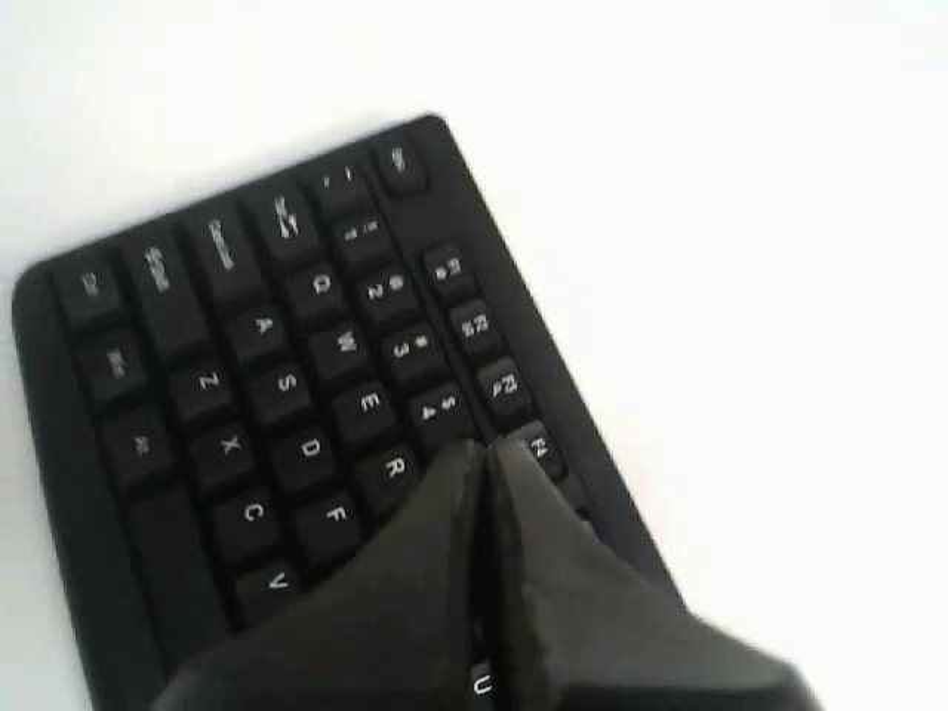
Must the end effector translate rightward to align with the keyboard at column 252, row 363? Yes or no? Answer: No.
how far ahead of the gripper tips is the keyboard at column 252, row 363 along its axis
(in inches) Answer: 3.4 inches.
